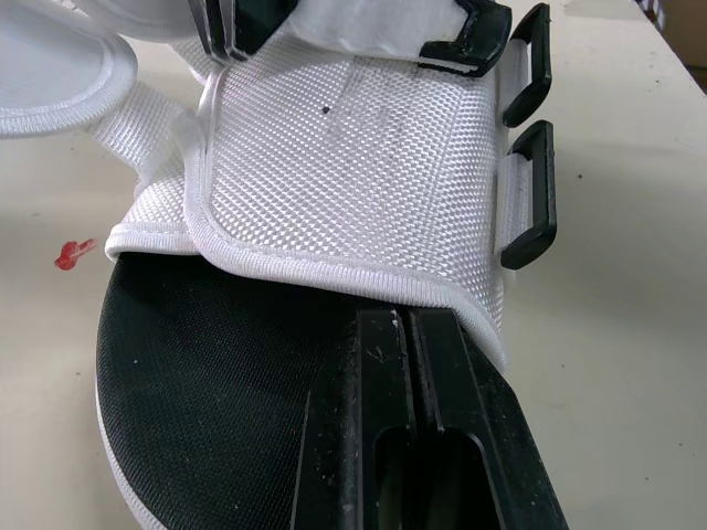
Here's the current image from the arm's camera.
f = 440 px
I'd like the distance from the camera to the sandal at [354, 166].
(A) 2.2 cm
(B) 4.7 cm
(C) 10.1 cm
C

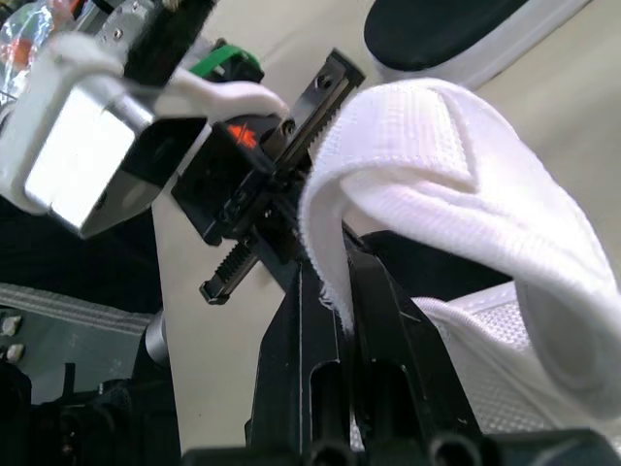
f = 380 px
I'd like the distance from the camera to the white strap at [426, 154].
(A) 8.7 cm
(B) 13.6 cm
(C) 21.2 cm
(D) 5.6 cm
D

